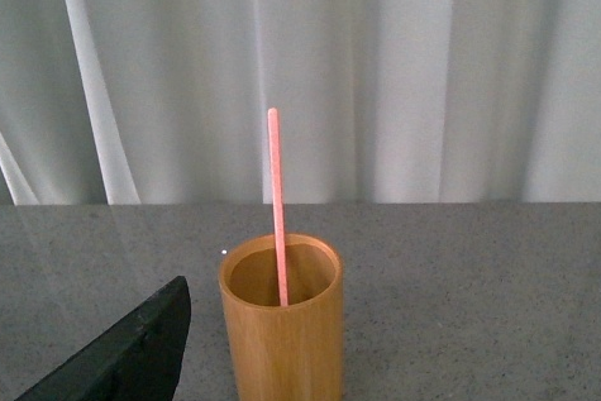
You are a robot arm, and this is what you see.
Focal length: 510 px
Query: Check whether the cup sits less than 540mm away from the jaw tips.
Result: Yes
